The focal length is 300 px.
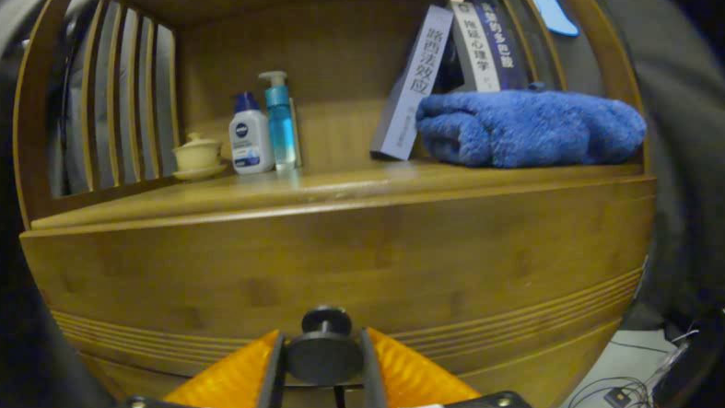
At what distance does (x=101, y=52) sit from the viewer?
0.24 metres

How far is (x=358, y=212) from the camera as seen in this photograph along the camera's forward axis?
146mm

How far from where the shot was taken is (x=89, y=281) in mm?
137

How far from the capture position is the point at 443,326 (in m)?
0.16

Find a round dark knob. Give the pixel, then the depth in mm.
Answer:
[325, 346], 118 mm

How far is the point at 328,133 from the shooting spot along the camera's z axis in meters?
0.49

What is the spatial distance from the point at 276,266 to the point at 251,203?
41mm

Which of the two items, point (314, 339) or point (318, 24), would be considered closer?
point (314, 339)

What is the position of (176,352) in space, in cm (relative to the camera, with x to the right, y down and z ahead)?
(-12.0, 11.2, 14.8)

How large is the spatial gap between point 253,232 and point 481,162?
14.4cm

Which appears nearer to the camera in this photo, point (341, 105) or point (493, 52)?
point (493, 52)

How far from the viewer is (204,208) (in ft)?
0.49

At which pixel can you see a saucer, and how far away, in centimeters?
(200, 174), 39.4 centimeters

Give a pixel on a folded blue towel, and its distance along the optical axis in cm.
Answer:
[530,127], 16.1 cm

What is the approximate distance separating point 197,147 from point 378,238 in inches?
13.95

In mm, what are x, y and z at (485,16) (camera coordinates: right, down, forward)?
(174, -286, 300)

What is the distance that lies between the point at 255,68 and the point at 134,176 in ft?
0.96

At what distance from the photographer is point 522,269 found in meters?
0.16

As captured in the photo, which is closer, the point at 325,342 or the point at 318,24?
the point at 325,342

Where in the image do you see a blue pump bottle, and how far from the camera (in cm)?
(279, 121), 41.1 cm

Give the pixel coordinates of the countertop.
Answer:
(318, 185)

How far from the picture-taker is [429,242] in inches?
5.94
